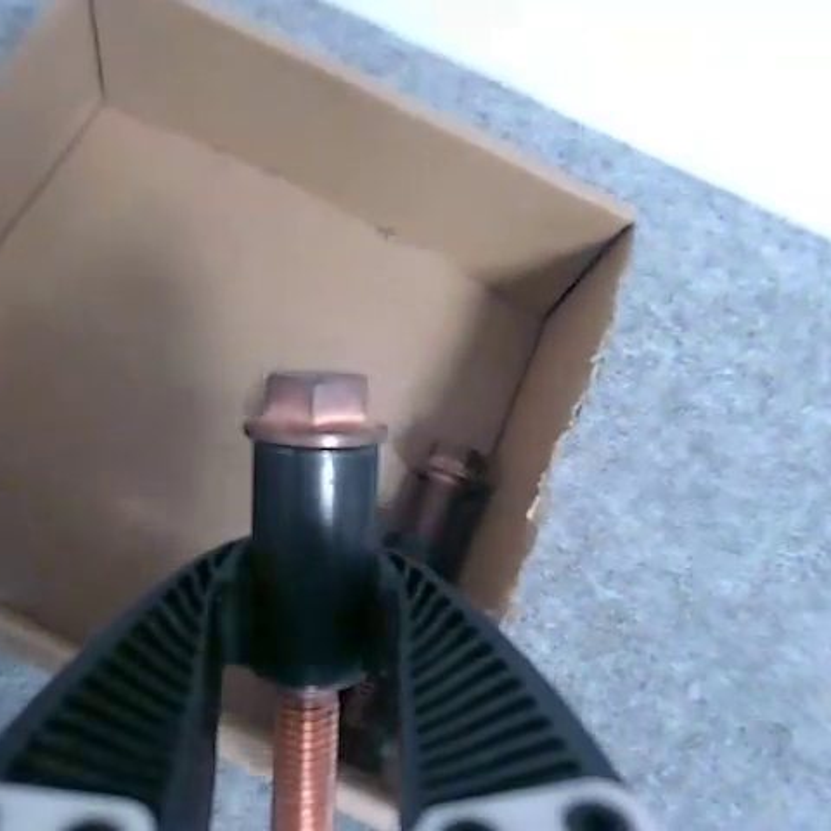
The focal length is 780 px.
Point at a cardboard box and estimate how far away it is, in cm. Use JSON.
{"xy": [172, 208], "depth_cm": 23.3}
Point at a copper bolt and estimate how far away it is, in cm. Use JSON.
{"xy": [307, 719], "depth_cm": 11.2}
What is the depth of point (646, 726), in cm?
20.6
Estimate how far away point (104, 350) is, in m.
0.215
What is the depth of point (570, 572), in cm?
21.8
